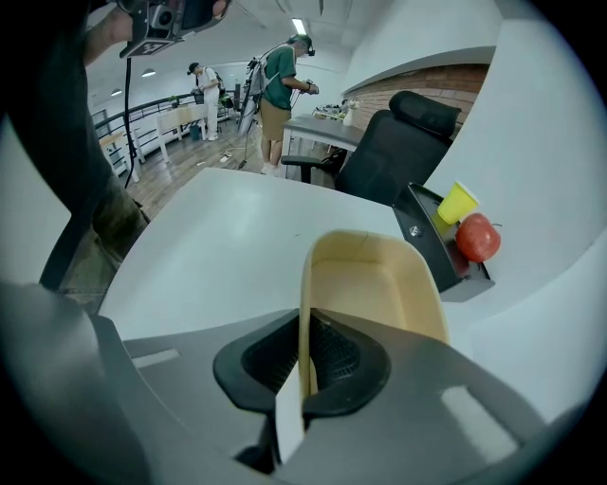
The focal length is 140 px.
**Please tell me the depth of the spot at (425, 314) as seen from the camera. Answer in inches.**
4.6 inches

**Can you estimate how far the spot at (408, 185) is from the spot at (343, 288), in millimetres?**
300 millimetres

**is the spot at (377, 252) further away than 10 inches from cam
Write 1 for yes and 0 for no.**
0

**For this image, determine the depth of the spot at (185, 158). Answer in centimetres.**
178.9 centimetres

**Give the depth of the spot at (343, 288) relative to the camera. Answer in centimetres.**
13.9 centimetres

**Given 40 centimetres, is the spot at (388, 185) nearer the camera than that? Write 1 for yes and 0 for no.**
0

